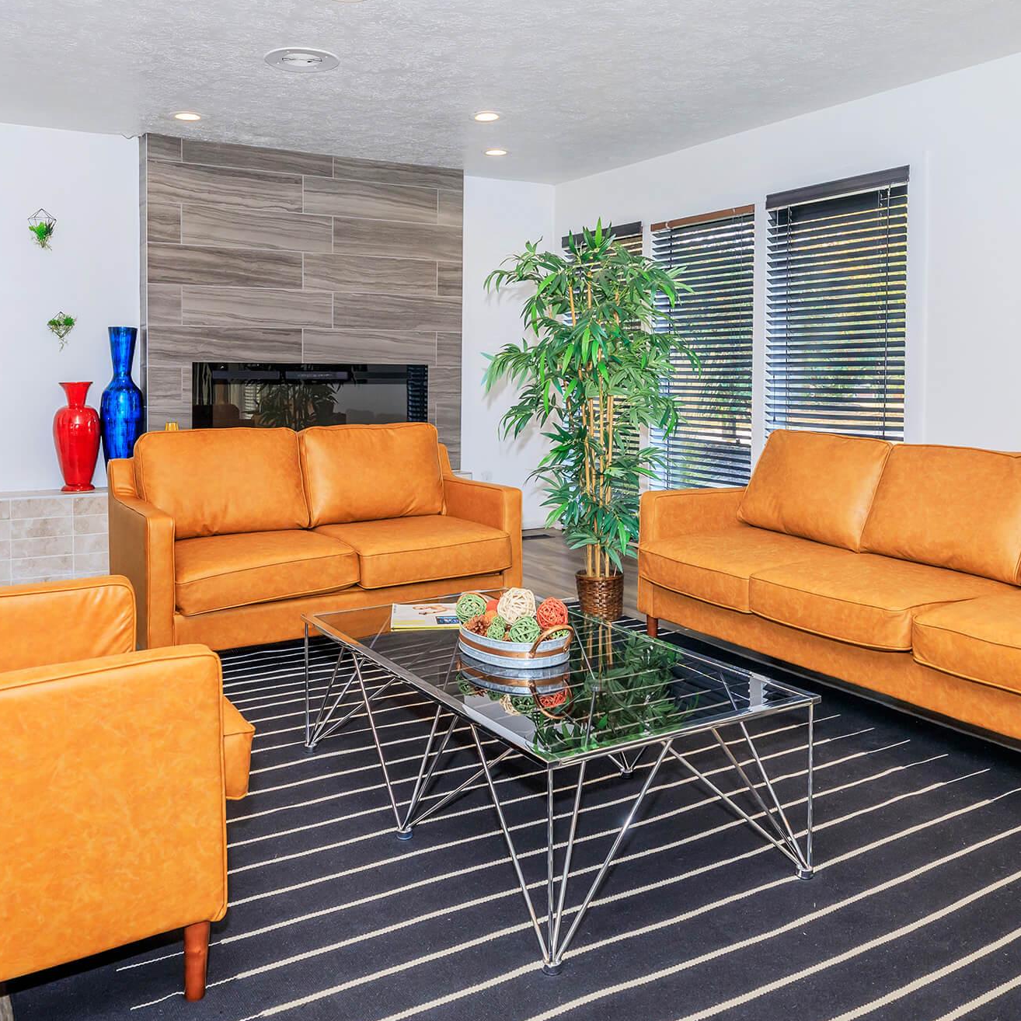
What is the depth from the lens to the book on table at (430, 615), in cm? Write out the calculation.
Edges: (390, 621), (461, 621)
Real size across the view ≈ 22.0 cm
Size in pixels = 461 - 390 = 71 px
Focal length ≈ 1000 px
Depth = focal length × real size / size in pixels = 1000 × 22.0 / 71 = 309.9 cm
